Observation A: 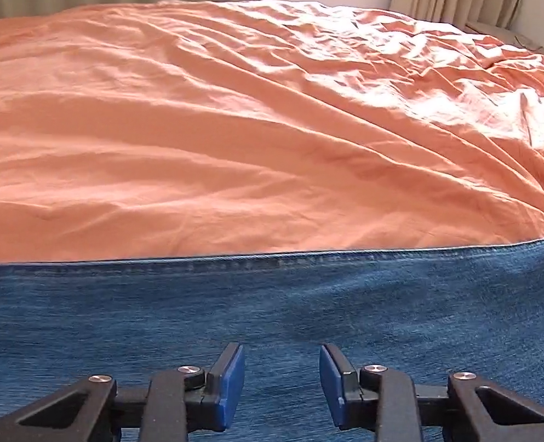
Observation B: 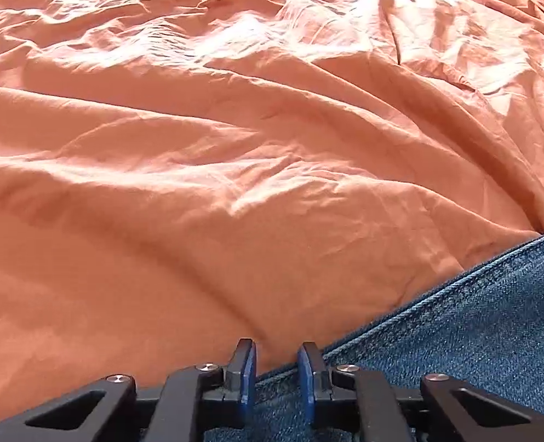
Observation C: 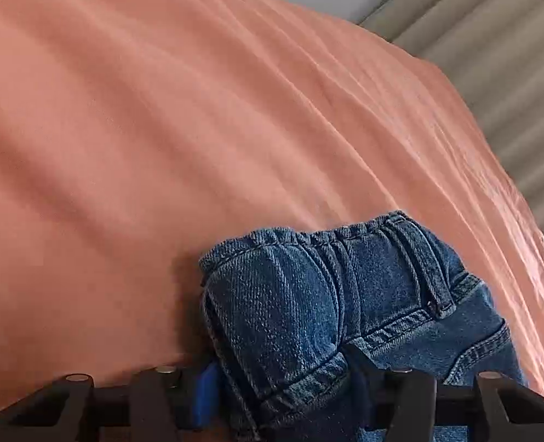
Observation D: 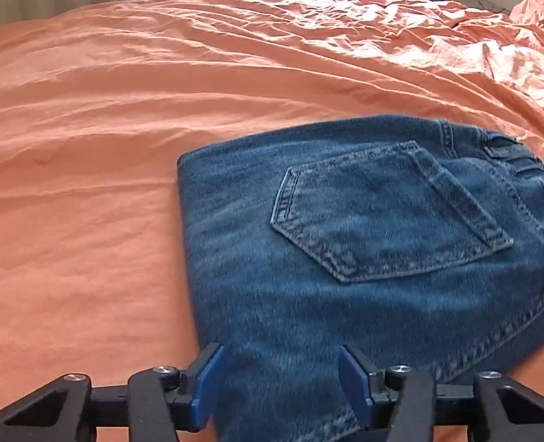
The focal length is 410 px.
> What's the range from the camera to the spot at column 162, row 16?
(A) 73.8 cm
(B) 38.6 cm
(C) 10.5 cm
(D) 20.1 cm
(A)
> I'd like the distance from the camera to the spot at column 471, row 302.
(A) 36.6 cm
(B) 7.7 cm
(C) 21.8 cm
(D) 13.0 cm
(C)
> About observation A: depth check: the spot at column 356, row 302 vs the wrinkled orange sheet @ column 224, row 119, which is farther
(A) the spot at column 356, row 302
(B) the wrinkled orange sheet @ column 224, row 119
(B)
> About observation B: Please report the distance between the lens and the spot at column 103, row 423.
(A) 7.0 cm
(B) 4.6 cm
(A)
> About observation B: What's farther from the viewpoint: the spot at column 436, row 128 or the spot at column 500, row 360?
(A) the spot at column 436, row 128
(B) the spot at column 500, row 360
(A)
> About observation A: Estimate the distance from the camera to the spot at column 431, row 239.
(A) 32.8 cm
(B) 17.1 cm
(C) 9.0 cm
(A)
